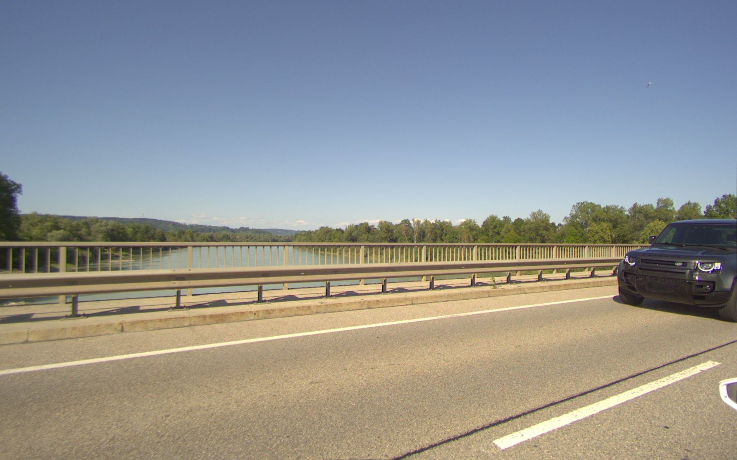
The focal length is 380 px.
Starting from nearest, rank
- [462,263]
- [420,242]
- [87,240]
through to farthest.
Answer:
[87,240] < [462,263] < [420,242]

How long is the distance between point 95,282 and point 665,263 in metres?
10.0

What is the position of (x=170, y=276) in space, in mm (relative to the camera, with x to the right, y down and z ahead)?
(-3081, 644, 5793)

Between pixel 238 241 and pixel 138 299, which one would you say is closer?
pixel 138 299

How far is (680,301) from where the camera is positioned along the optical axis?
8444mm

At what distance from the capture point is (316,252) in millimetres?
8558

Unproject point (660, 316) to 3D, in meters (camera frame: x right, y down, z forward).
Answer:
(5.32, 1.48, 6.95)

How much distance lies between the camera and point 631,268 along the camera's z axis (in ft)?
27.4

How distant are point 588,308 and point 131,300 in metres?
8.46

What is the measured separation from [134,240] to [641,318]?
30.1 feet

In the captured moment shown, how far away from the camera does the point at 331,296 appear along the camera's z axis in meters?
7.23

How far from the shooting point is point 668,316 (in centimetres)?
693

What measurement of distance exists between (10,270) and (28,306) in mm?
1208

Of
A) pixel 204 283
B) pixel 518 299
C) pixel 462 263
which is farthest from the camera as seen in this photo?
pixel 462 263

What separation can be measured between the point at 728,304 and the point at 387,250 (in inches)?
268

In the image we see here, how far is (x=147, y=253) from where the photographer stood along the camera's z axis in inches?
275

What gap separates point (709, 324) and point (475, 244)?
5.53 m

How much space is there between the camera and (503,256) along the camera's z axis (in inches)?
379

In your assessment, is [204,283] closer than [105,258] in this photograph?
Yes

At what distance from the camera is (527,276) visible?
1105 cm

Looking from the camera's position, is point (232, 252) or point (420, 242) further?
point (420, 242)

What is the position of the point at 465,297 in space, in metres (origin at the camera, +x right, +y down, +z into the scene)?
(2.07, 1.35, 8.27)

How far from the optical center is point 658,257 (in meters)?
7.77
